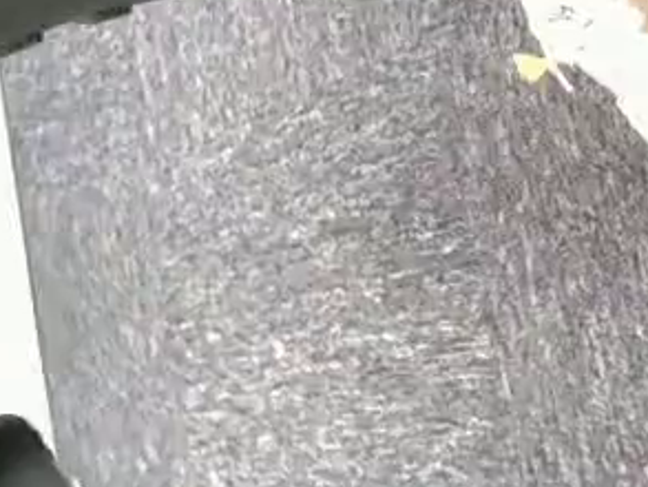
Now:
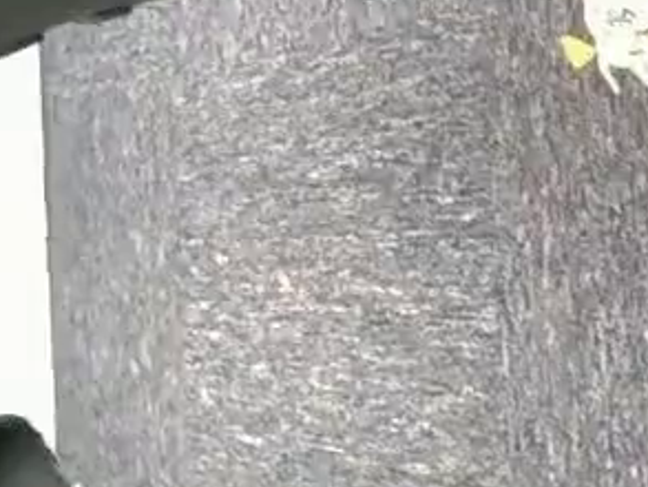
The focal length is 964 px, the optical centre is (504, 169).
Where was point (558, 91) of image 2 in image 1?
[518, 109]
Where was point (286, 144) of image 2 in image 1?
[263, 210]
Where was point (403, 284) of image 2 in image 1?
[395, 328]
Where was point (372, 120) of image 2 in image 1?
[343, 171]
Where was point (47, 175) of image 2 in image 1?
[33, 286]
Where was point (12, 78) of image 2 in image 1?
out of view
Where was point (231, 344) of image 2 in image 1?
[234, 421]
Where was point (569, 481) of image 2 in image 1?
out of view
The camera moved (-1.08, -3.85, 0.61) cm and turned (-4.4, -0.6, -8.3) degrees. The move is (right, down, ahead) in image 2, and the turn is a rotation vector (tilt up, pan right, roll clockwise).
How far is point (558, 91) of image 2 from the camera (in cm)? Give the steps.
Same point in image 1: (518, 109)
Lens distortion: small
Without the rotation = (518, 109) rotated by (4.4, 0.6, 8.3) degrees = (542, 38)
Parallax in y = 38 - 91 = -53 px
Pixels from centre = 38 - 169 = -131 px
Depth = (focal length × move down - pixels from centre × move ahead) / parallax = (964 × (-3.85) - (-131) × 0.61) / (-53) = (-3711.4 - (-79.91)) / (-53) = -3631.49 / (-53) = 68.5 cm
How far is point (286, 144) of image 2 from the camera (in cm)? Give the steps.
Same point in image 1: (263, 210)
Lens distortion: small
Without the rotation = (263, 210) rotated by (4.4, 0.6, 8.3) degrees = (275, 102)
Parallax in y = 102 - 144 = -42 px
Pixels from centre = 102 - 169 = -67 px
Depth = (focal length × move down - pixels from centre × move ahead) / parallax = (964 × (-3.85) - (-67) × 0.61) / (-42) = (-3711.4 - (-40.87)) / (-42) = -3670.53 / (-42) = 87.4 cm
